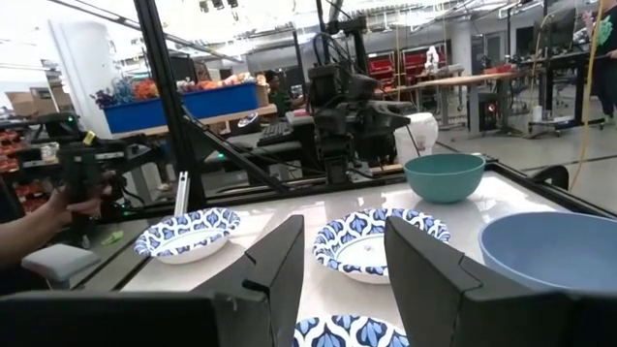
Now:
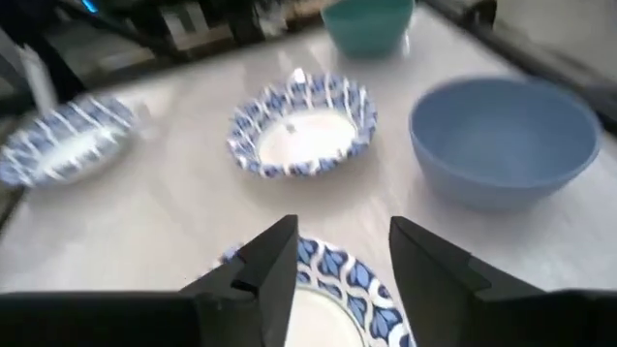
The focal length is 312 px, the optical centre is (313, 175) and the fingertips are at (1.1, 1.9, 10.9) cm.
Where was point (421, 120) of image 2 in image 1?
[491, 239]
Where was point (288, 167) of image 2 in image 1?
[364, 267]
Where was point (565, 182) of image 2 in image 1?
out of view
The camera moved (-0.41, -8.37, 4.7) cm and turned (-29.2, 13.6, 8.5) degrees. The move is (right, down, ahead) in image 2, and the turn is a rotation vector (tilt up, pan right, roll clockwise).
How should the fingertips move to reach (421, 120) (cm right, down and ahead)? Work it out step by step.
In image 1: (491, 239)
Lens distortion: small
Without the rotation = (491, 239) rotated by (29.2, -13.6, -8.5) degrees = (403, 57)
Disparity in y = 57 - 120 = -63 px
Pixels from centre = 57 - 175 = -118 px
Depth = (focal length * move down - pixels from centre * move ahead) / disparity = (312 * (-8.37) - (-118) * 4.7) / (-63) = (-2611.44 - (-554.6)) / (-63) = -2056.84 / (-63) = 32.6 cm
Right of the camera = (x - centre x) * depth / focal length = (421 - 313) * 32.6 / 312 = 11.3 cm
Down from the camera = (y - centre y) * depth / focal length = (120 - 175) * 32.6 / 312 = -5.7 cm
From the fingertips = (right, down, depth) - fingertips = (11.3, -5.7, 32.6) - (1.1, 1.9, 10.9) = (10.2, -7.6, 21.7) cm
Between the fingers? no
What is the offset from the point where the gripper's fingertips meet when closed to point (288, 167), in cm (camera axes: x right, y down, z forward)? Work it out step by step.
In image 1: (364, 267)
Lens distortion: small
Without the rotation = (364, 267) rotated by (29.2, -13.6, -8.5) degrees = (289, 101)
Disparity in y = 101 - 167 = -66 px
Pixels from centre = 101 - 175 = -74 px
Depth = (focal length * move down - pixels from centre * move ahead) / disparity = (312 * (-8.37) - (-74) * 4.7) / (-66) = (-2611.44 - (-347.8)) / (-66) = -2263.64 / (-66) = 34.3 cm
Right of the camera = (x - centre x) * depth / focal length = (288 - 313) * 34.3 / 312 = -2.7 cm
Down from the camera = (y - centre y) * depth / focal length = (167 - 175) * 34.3 / 312 = -0.9 cm
From the fingertips = (right, down, depth) - fingertips = (-2.7, -0.9, 34.3) - (1.1, 1.9, 10.9) = (-3.8, -2.8, 23.4) cm
Between the fingers? no
